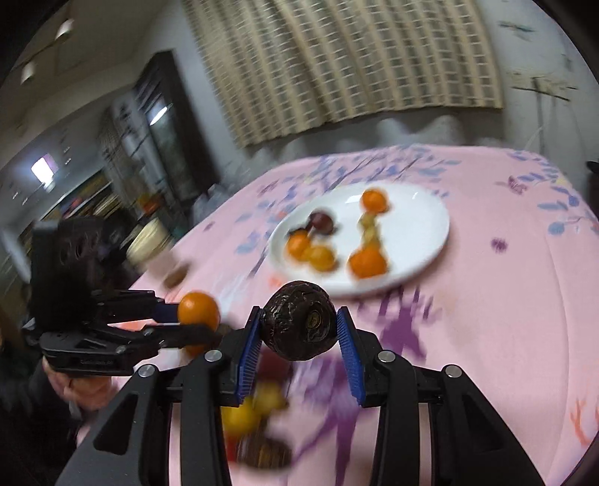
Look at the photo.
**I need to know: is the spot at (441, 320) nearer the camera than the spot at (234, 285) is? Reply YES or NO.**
YES.

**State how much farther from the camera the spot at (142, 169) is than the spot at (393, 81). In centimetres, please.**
117.2 cm more distance.

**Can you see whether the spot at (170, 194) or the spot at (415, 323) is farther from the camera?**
the spot at (170, 194)

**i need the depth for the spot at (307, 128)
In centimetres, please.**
The camera is 88.2 cm from the spot at (307, 128).

